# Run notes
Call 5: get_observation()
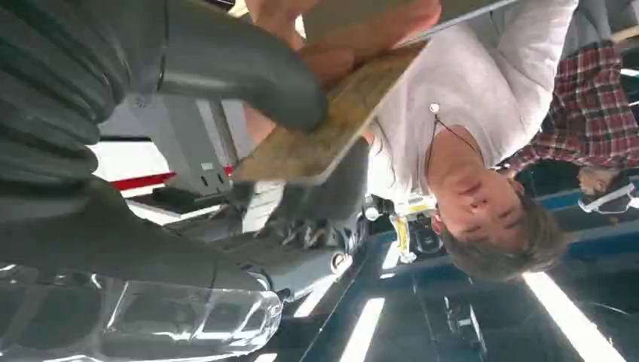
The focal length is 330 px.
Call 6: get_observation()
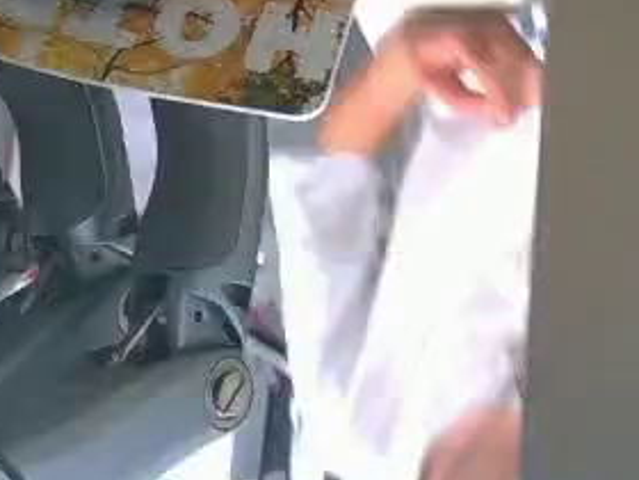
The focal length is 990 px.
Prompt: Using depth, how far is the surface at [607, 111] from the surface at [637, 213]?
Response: approximately 0.03m

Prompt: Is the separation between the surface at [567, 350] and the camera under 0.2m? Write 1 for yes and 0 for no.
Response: 0

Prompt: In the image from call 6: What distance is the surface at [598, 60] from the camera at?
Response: approximately 0.28m

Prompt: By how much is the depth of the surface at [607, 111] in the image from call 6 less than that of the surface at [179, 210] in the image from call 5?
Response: 1.01m

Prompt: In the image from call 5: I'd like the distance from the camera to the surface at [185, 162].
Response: approximately 1.40m

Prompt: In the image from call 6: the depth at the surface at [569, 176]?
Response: approximately 0.27m

